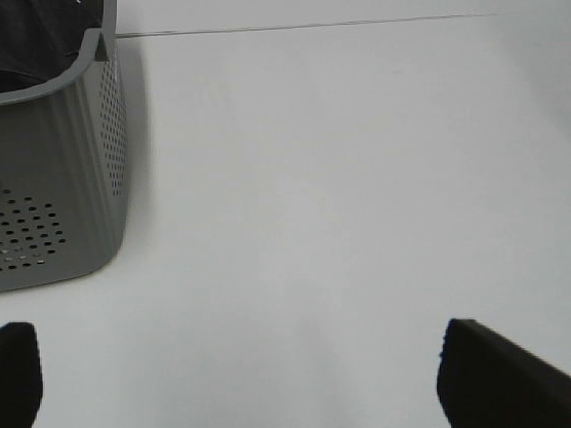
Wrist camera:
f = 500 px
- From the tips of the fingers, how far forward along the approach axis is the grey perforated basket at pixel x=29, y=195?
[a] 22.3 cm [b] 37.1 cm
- [a] 22.3 cm
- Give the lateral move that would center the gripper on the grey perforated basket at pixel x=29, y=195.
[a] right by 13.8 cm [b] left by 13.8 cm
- [b] left by 13.8 cm
